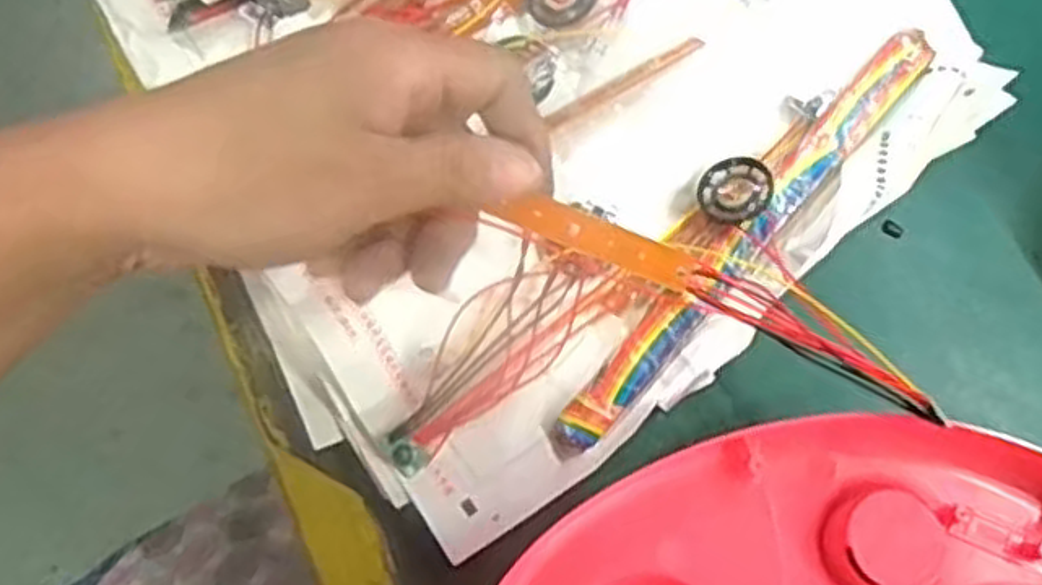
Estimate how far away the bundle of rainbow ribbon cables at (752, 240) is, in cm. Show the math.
Opposite edges: (932, 46), (553, 433)
Real size ≈ 20.4 cm
Size in the image = √((932 - 553)² + (433 - 46)²) = 542 px
Focal length ≈ 990 px
Depth = focal length · real size / size in the image = 990 · 20.4 / 542 = 37.3 cm
